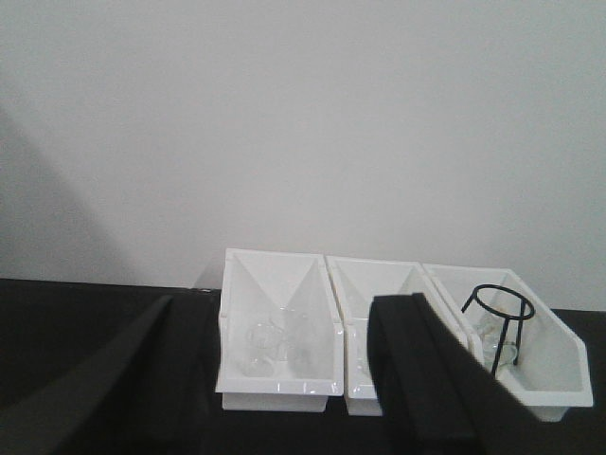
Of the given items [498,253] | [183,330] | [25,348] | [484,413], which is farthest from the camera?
[498,253]

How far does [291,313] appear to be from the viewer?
28.56 inches

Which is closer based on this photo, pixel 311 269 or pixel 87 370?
pixel 87 370

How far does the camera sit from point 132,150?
0.711 meters

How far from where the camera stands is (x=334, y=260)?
743 mm

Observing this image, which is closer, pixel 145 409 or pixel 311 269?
pixel 145 409

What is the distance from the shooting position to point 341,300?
0.640 meters

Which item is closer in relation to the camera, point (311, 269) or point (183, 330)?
point (183, 330)

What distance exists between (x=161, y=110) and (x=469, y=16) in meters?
0.464

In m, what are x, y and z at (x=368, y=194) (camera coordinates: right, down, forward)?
(0.125, -0.022, 0.768)

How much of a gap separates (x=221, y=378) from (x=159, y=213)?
1.023 feet

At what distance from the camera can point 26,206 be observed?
0.732 metres

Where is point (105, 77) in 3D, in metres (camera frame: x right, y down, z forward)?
(-0.266, -0.187, 0.668)

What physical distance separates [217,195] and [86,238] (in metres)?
0.223

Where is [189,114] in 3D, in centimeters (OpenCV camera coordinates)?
(-15.3, -14.0, 69.7)

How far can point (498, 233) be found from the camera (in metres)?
0.814

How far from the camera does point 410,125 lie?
0.728 metres

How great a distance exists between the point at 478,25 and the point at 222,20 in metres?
0.365

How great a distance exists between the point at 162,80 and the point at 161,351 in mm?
642

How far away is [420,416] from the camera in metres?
0.074

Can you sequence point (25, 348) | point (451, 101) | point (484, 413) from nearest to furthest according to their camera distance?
point (484, 413), point (25, 348), point (451, 101)

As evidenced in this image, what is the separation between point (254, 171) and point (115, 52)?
0.258 metres

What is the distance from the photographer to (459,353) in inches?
3.59
